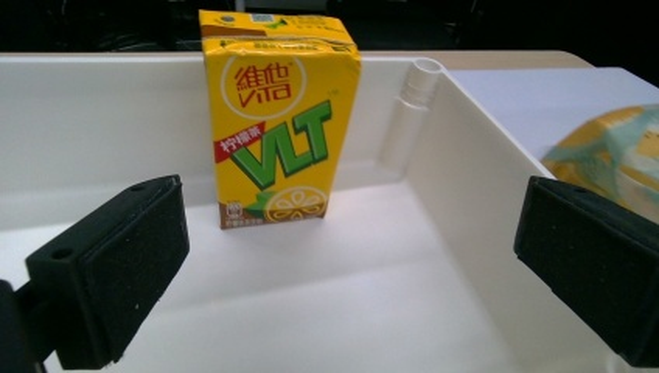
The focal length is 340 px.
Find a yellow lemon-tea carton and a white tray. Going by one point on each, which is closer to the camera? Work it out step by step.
Yellow lemon-tea carton: at (277, 117), depth: about 14.9 cm
White tray: at (78, 117), depth: about 16.9 cm
Depths: 14.9 < 16.9
Closer to the camera: yellow lemon-tea carton
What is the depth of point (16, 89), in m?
0.154
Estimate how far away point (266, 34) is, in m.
0.136
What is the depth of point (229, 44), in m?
0.126
